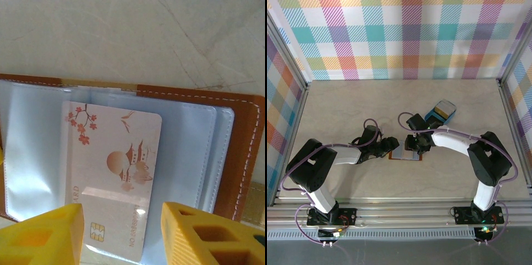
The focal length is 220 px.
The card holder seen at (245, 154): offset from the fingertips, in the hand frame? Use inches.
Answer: 2 in to the right / 1 in up / 1 in forward
